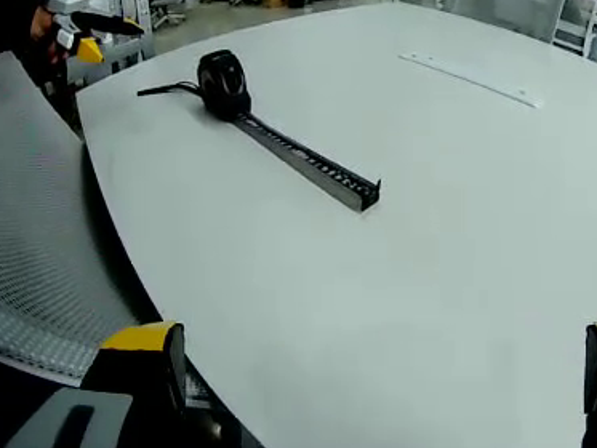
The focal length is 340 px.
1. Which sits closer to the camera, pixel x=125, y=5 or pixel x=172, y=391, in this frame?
pixel x=172, y=391
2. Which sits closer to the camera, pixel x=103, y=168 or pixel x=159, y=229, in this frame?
pixel x=159, y=229
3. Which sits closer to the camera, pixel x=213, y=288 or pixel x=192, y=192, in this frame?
pixel x=213, y=288
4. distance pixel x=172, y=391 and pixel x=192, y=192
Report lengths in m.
0.276
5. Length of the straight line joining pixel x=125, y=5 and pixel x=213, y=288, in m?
1.665
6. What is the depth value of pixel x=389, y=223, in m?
0.295
